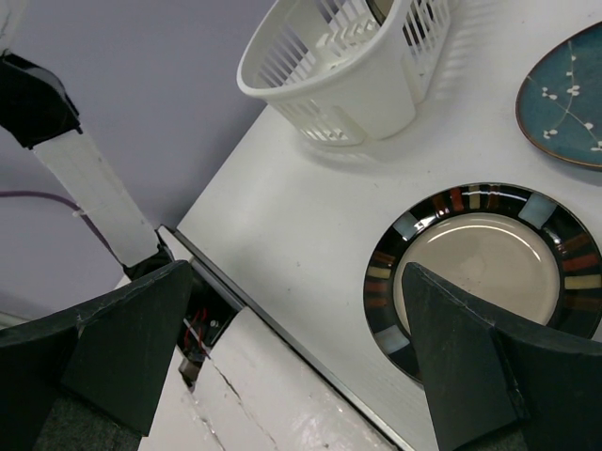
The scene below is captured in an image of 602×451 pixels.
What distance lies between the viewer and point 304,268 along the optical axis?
20.85 inches

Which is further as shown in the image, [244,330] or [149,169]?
[149,169]

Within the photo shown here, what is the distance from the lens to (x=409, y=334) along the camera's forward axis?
0.37 m

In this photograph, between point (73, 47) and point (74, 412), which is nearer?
point (74, 412)

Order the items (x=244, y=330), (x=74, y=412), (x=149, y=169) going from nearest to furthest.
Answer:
(x=74, y=412)
(x=244, y=330)
(x=149, y=169)

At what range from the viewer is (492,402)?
0.08m

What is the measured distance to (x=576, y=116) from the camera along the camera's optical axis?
387 millimetres

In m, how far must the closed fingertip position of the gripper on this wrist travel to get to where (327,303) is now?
0.34

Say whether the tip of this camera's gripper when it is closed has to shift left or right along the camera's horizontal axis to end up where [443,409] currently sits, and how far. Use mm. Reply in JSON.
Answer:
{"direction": "right", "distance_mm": 44}

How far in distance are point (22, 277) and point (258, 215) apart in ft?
1.57

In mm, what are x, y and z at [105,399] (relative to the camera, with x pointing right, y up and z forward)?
(-50, -44, 90)

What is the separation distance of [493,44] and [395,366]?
0.47m

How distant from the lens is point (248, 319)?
53.5 centimetres

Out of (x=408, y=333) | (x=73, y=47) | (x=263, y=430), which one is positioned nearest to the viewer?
(x=408, y=333)

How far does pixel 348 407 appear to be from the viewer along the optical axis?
387 millimetres

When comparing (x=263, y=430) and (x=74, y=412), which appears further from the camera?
(x=263, y=430)

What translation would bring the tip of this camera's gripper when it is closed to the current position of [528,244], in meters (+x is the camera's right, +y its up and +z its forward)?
(0.217, -0.002, 0.204)

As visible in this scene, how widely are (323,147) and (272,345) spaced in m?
0.34

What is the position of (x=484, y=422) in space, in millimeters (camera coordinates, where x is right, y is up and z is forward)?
(38, -43, 79)

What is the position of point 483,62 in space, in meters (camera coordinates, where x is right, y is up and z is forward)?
(0.250, 0.232, 0.528)

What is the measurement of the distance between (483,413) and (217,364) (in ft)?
1.66

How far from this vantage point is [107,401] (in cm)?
9.1

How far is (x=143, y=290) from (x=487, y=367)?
0.09 m

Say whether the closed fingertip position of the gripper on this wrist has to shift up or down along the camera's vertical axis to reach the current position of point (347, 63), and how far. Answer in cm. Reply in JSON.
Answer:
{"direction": "up", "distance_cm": 20.6}

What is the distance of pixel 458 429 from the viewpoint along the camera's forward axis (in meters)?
0.09

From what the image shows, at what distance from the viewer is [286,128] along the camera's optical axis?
75.7cm

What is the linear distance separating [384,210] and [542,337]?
16.87 inches
